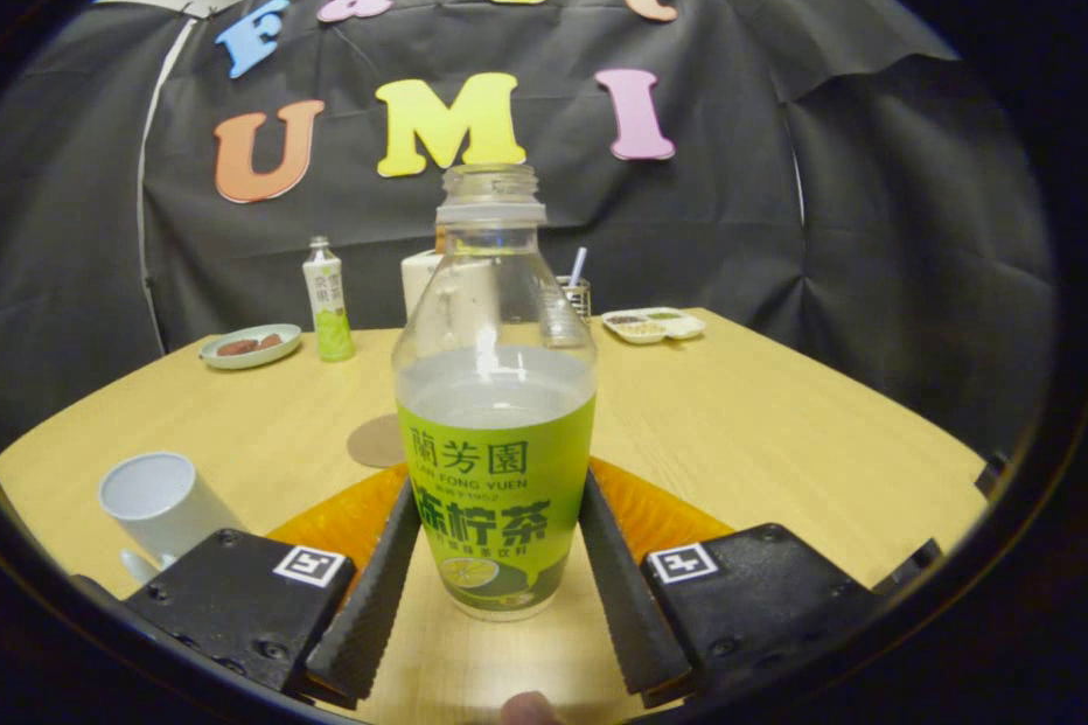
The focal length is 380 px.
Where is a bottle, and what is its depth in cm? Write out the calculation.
Location: (494, 353)
Endpoints: (397, 392), (594, 392)
Apparent size = 594 - 397 = 197 px
Actual size ≈ 5.9 cm
Distance = focal length * actual size / apparent size = 380 * 5.9 / 197 = 11.4 cm
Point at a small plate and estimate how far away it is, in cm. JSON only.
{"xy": [224, 361], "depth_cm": 49.0}
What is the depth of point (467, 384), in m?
0.10
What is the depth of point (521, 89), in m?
0.73
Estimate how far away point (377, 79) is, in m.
0.70
